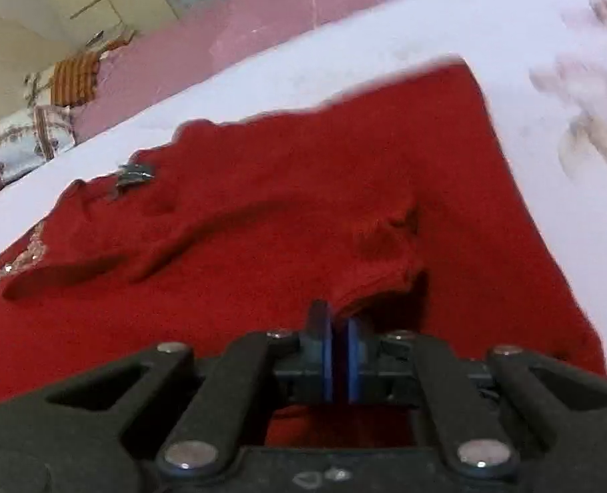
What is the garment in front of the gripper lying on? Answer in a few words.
A white surface
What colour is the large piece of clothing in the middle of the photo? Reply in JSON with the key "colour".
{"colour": "red"}
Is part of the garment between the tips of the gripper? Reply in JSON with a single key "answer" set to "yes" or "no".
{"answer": "yes"}
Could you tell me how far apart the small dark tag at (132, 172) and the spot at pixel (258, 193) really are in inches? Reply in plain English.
6.7 inches
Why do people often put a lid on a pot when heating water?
A lid keeps the heat in, so the water boils sooner.
